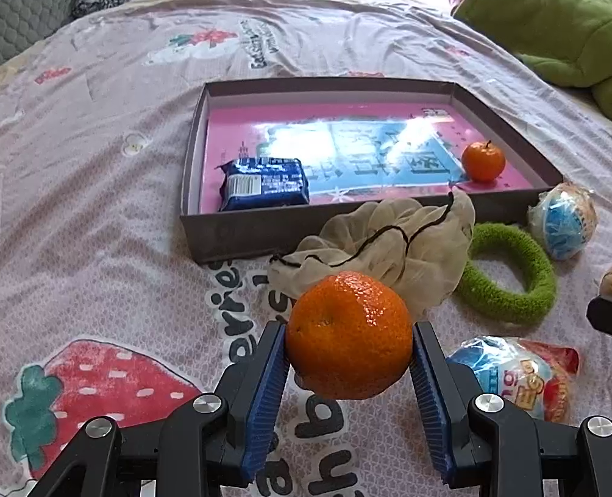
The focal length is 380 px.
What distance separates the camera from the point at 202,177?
0.952 ft

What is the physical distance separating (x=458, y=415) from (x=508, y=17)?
90.6cm

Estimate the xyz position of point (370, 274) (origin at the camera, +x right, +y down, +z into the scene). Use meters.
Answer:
(0.028, 0.012, 0.164)

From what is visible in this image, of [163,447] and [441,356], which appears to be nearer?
[163,447]

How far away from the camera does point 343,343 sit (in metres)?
0.102

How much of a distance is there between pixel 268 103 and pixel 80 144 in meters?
0.205

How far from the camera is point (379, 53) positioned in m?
0.542

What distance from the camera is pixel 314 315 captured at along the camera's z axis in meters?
0.108

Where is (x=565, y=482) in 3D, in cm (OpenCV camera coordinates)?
(5.6, 5.5, 5.8)

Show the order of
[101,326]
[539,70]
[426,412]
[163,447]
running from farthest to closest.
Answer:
1. [539,70]
2. [101,326]
3. [426,412]
4. [163,447]

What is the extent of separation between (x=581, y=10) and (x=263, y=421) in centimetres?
85.2

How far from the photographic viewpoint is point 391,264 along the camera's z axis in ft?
0.548

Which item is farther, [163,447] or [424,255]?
[424,255]

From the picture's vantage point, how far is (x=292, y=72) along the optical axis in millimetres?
460

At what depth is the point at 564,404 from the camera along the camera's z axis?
0.399 feet

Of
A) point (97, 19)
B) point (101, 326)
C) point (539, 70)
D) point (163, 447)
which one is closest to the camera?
point (163, 447)

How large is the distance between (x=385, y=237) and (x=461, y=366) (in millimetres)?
86

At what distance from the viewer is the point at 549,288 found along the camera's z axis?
0.617ft

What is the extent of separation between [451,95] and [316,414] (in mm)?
406

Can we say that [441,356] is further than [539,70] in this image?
No

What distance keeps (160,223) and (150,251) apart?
28 millimetres

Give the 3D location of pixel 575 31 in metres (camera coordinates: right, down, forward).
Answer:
(0.522, -0.436, 0.512)

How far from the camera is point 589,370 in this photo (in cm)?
17.2
